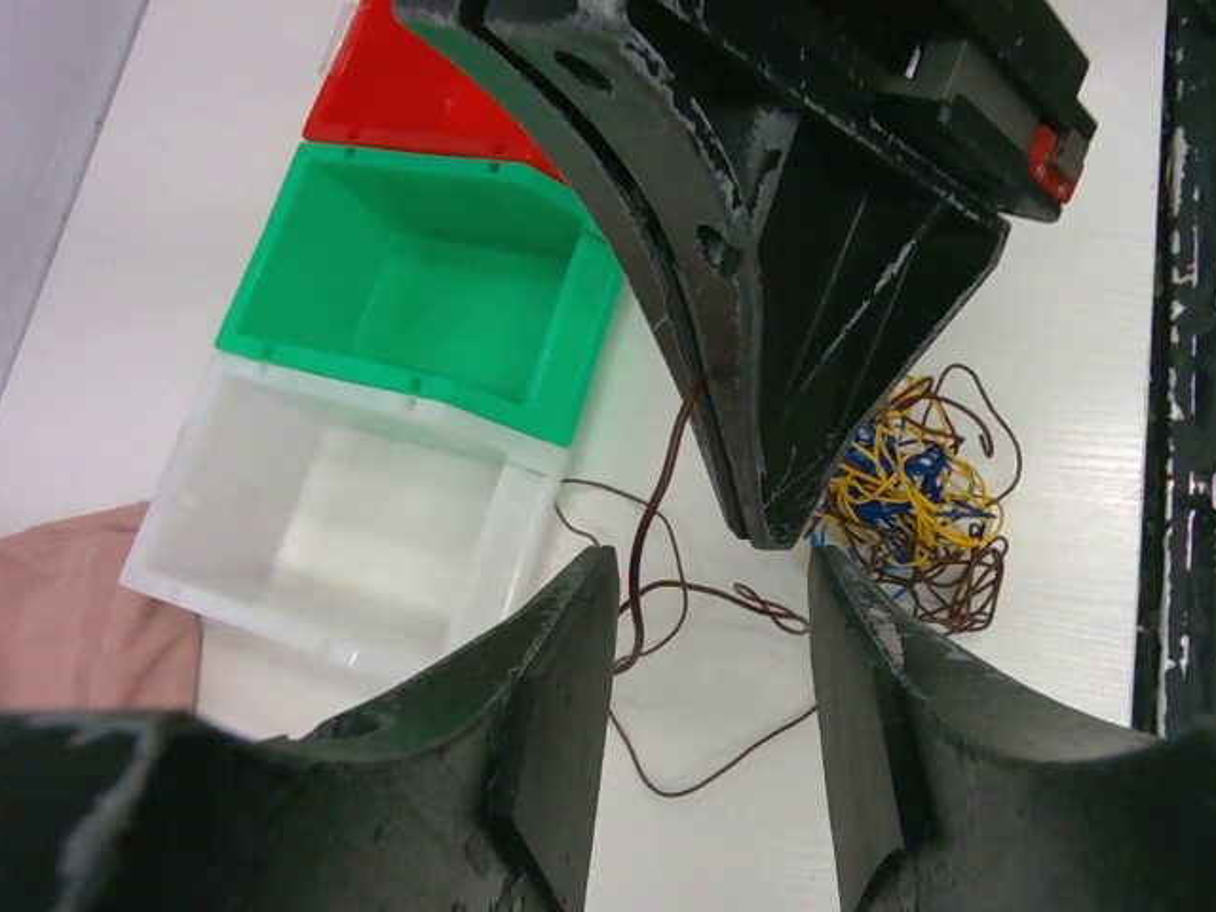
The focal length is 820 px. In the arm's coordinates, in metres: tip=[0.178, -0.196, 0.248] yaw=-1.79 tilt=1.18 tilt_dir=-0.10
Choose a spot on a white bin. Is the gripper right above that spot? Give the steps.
White bin: at (342, 532)
Where the gripper would land: (868, 641)
Gap right in the picture: about -0.283 m
Gap up in the picture: about 0.066 m
Picture right, in the arm's axes = (cos(yaw), sin(yaw)) = (cos(-1.79), sin(-1.79)) = (-0.217, -0.976)
Picture up, in the arm's axes = (-sin(yaw), cos(yaw)) = (0.976, -0.217)
Move = gap right * picture right + gap up * picture up = -0.283 * (-0.217, -0.976) + 0.066 * (0.976, -0.217) = (0.126, 0.262) m
Goal = tip + move = (0.178, -0.196) + (0.126, 0.262) = (0.304, 0.066) m
Distance to move = sqrt(0.126^2 + 0.262^2) = 0.291 m
Lined up (within 0.02 m)? 0.291 >= 0.02, so no
